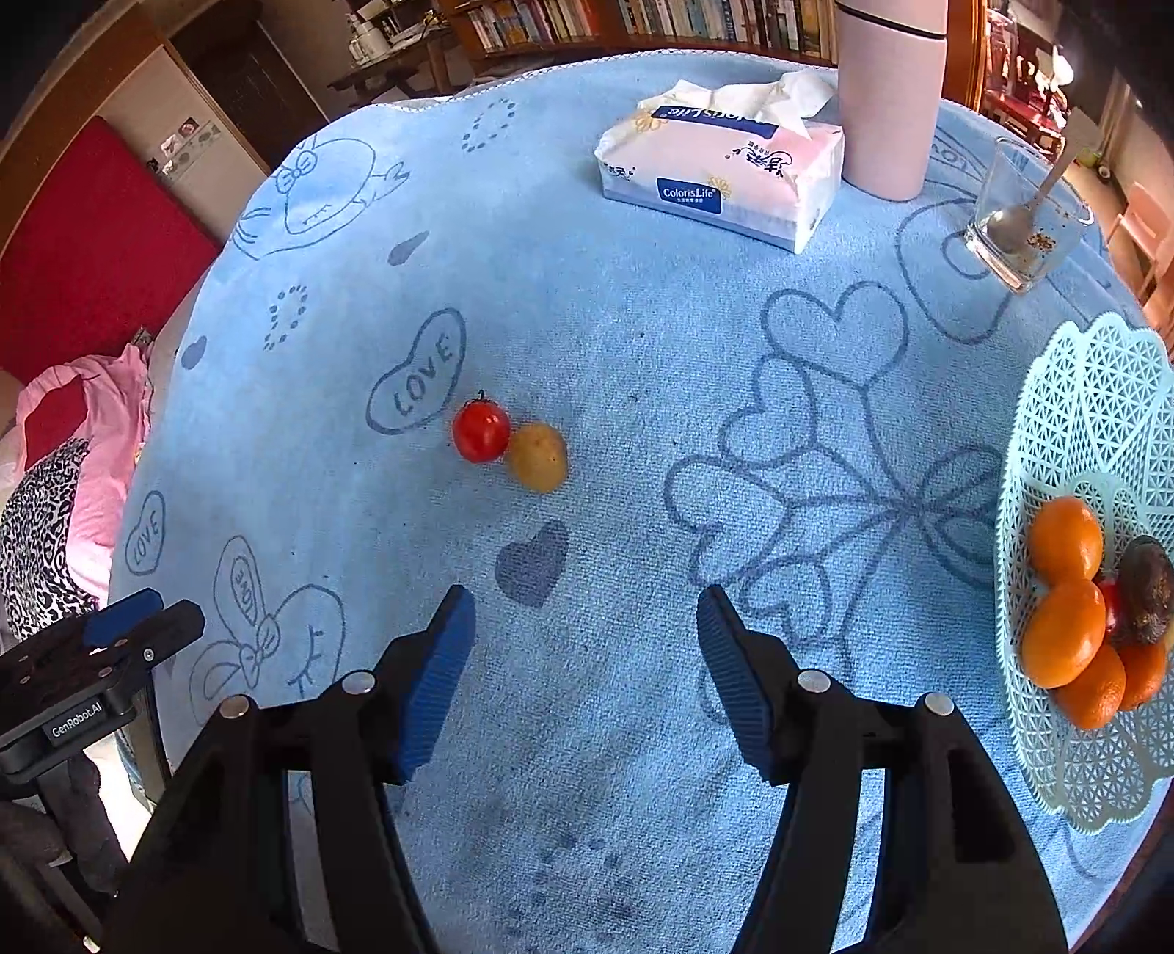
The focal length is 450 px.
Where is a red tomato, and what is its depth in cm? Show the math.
Pixel: (481, 431)
Opposite edges: (460, 453), (504, 409)
Span in pixels = sqrt((504 - 460)^2 + (453 - 409)^2) = 62 px
Actual span ≈ 2.7 cm
Depth = focal length * actual span / span in pixels = 450 * 2.7 / 62 = 19.6 cm
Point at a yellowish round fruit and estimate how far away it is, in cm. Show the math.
Pixel: (538, 457)
Opposite edges: (530, 491), (546, 423)
Span in pixels = sqrt((546 - 530)^2 + (491 - 423)^2) = 70 px
Actual span ≈ 2.7 cm
Depth = focal length * actual span / span in pixels = 450 * 2.7 / 70 = 17.4 cm
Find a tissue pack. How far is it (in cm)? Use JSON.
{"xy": [723, 173], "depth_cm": 17.4}
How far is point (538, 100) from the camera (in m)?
0.292
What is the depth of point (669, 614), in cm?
16.0
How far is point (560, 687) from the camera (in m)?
0.161
